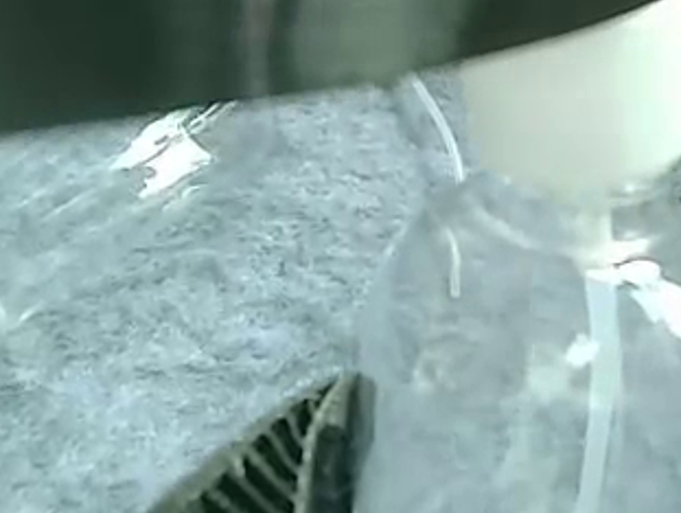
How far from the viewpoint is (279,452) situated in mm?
110

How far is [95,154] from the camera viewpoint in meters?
0.305

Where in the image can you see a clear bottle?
(535, 338)

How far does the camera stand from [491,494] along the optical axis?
0.107m

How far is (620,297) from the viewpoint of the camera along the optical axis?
97mm

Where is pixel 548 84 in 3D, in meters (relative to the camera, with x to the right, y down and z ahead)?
(0.019, -0.016, 0.089)

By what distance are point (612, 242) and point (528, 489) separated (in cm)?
2.9

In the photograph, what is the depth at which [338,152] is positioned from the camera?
0.305 meters

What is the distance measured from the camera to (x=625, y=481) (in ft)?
0.340

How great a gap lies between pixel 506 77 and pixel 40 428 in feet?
0.591

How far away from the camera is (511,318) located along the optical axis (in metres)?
0.100

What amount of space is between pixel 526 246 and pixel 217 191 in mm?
205

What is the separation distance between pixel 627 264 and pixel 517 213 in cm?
1.2

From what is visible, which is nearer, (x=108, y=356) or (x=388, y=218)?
(x=108, y=356)

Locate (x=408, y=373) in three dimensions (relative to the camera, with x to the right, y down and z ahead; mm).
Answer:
(7, 13, 108)

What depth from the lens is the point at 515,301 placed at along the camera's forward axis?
0.325 ft

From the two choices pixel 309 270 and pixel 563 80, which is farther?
pixel 309 270
